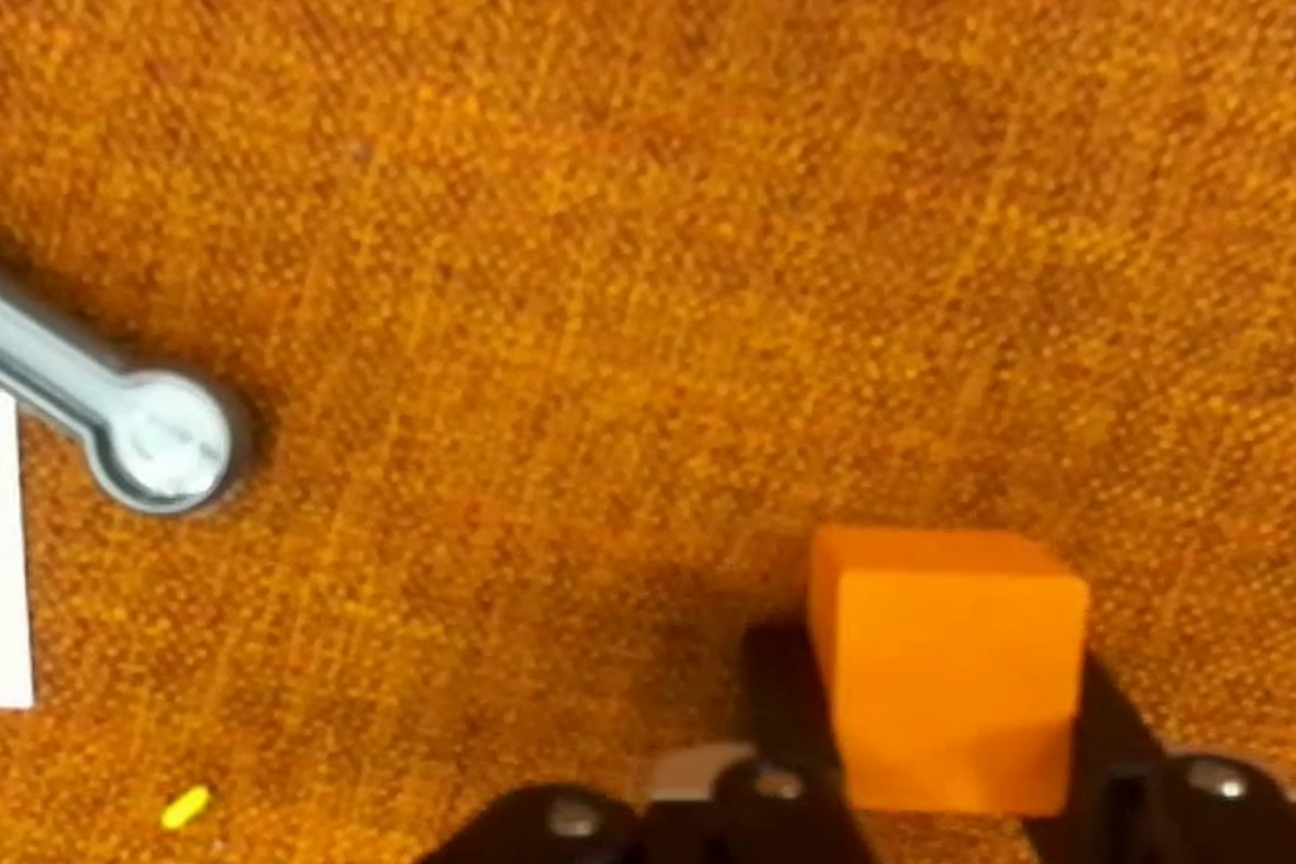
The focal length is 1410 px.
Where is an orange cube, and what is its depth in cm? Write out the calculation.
Position in the image: (946, 609)
Opposite edges: (821, 666), (1079, 676)
Apparent size = √((1079 - 821)² + (676 - 666)²) = 258 px
Actual size ≈ 2.6 cm
Distance = focal length × actual size / apparent size = 1410 × 2.6 / 258 = 14.2 cm
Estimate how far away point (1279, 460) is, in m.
0.16
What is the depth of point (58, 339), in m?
0.15
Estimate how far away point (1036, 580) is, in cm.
14.3
